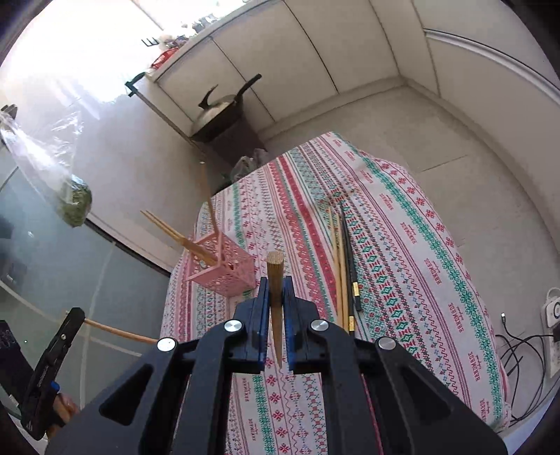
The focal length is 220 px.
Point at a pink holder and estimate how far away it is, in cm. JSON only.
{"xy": [232, 277], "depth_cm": 32.7}
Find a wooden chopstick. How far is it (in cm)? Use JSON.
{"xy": [333, 232], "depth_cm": 33.6}
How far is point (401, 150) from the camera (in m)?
0.67
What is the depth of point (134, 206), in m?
0.62
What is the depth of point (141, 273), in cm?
49.1
